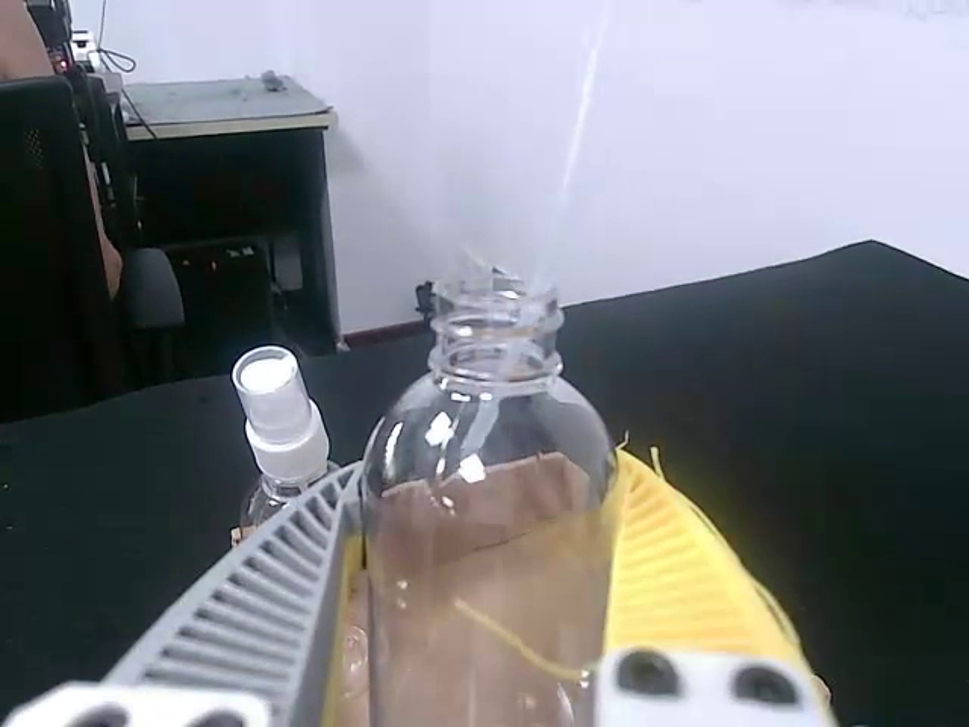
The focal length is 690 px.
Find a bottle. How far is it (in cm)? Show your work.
Pixel: (489, 470)
Edge pixels: (364, 499), (613, 499)
Size in pixels = 613 - 364 = 249 px
Physical size ~ 4.0 cm
Distance = focal length * physical size / size in pixels = 690 * 4.0 / 249 = 11.1 cm
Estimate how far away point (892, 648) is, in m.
0.31
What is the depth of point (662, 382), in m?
0.52
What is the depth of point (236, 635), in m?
0.08
